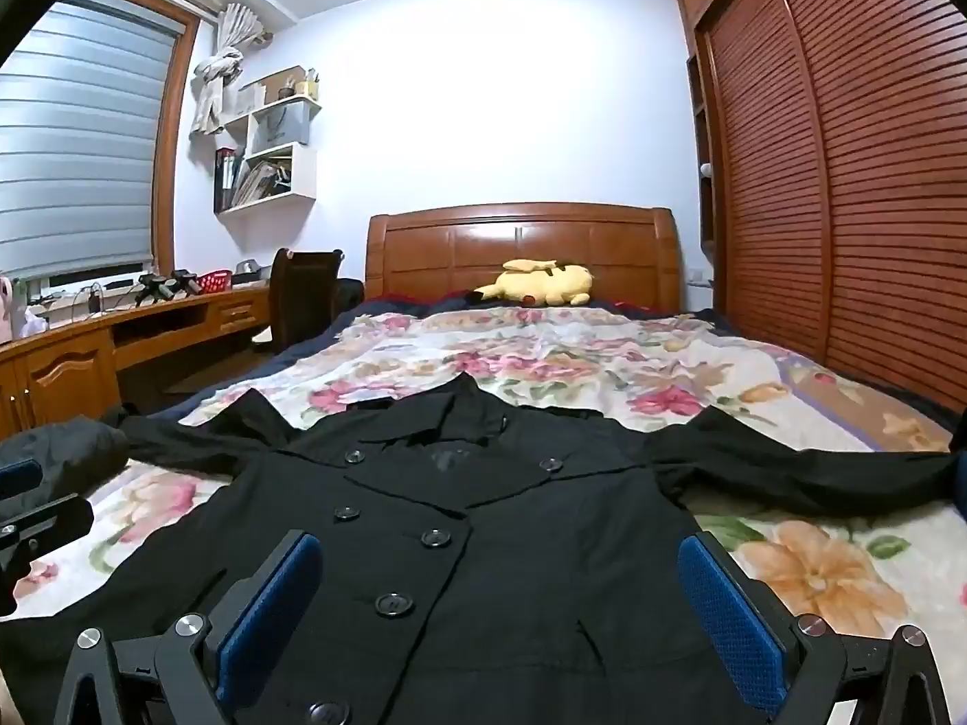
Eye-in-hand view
> Suppose someone mistakenly exchanged the positions of the sleeve at pixel (718, 452) and the yellow plush toy at pixel (527, 281). Would the yellow plush toy at pixel (527, 281) end up on the left or right of the sleeve at pixel (718, 452) from this camera's view? Return JSON.
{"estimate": "right"}
> Suppose the sleeve at pixel (718, 452) gets towed away from the yellow plush toy at pixel (527, 281). Which side of the sleeve at pixel (718, 452) is at the front, right or left? Return JSON.
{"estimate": "right"}
